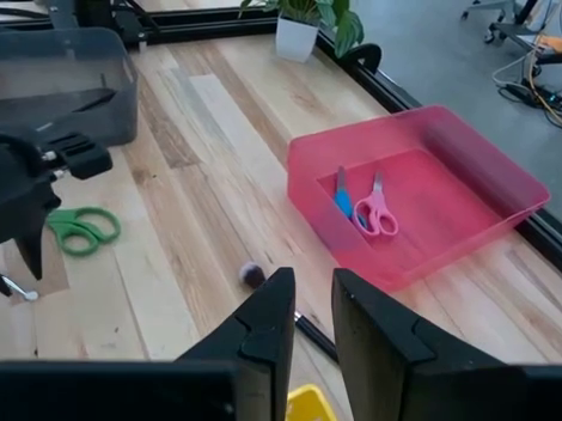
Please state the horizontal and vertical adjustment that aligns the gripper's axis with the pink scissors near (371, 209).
The alignment correction needed for the pink scissors near (371, 209) in the gripper frame is 9.8 cm to the right and 9.6 cm down.
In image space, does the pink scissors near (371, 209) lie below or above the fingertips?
In the frame, the pink scissors near (371, 209) is above the fingertips.
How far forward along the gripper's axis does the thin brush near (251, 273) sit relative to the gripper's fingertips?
The gripper's remaining advance to be level with the thin brush near (251, 273) is 22.9 cm.
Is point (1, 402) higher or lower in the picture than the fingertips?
Point (1, 402) is lower in the picture.
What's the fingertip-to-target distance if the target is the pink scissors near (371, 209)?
Distance from the fingertips to the pink scissors near (371, 209): 36.0 cm.
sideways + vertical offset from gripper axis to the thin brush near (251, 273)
To center the thin brush near (251, 273) on the tool axis, the gripper moves 3.5 cm to the left and 12.2 cm down.
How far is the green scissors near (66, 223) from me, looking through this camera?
The green scissors near (66, 223) appear at a camera distance of 38.2 cm.
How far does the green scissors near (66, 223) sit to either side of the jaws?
Lining my fingers up with the green scissors near (66, 223) takes a sideways move of 22.0 cm to the left.
